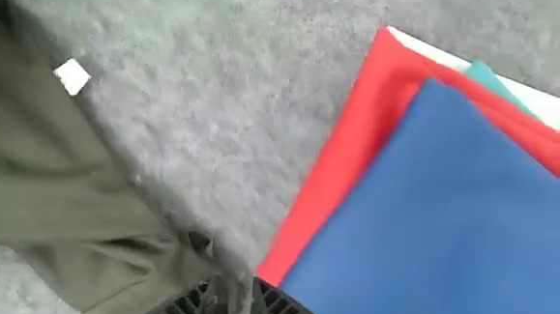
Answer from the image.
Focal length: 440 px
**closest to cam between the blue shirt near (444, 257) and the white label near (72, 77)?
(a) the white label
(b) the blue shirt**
b

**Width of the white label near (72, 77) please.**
17 millimetres

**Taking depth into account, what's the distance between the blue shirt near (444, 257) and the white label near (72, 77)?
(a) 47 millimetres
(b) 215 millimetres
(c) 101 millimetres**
b

